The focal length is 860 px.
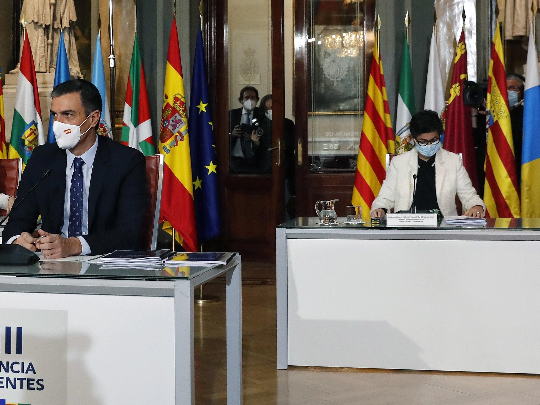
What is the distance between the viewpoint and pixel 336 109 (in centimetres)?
774

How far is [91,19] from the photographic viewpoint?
7.50m

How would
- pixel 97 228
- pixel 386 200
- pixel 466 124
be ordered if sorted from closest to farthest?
pixel 97 228 → pixel 386 200 → pixel 466 124

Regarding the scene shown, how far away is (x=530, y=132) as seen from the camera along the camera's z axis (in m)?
6.24

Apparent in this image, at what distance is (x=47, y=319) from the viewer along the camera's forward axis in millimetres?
2496

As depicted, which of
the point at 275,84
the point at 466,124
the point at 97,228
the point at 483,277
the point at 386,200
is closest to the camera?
the point at 97,228

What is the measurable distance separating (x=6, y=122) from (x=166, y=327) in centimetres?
530

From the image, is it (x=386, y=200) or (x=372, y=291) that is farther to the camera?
(x=386, y=200)

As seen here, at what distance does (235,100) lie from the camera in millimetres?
7872

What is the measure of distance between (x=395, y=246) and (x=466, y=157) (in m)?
2.45

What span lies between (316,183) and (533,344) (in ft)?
12.9

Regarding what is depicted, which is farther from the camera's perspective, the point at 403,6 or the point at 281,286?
the point at 403,6

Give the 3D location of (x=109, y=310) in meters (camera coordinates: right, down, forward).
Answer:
(-0.46, 0.31, 2.47)

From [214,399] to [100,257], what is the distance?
1147 millimetres

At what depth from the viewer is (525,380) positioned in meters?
4.00

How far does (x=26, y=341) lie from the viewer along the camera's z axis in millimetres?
2505

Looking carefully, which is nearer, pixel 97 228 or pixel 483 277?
pixel 97 228

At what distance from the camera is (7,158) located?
632cm

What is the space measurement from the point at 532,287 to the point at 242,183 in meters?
4.16

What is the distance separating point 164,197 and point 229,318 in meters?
3.46

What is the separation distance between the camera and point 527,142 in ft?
20.5

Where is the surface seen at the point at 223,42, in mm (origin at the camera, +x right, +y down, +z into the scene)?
(-424, -1466, 7864)

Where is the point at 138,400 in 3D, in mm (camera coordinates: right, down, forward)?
(-374, 561, 2455)
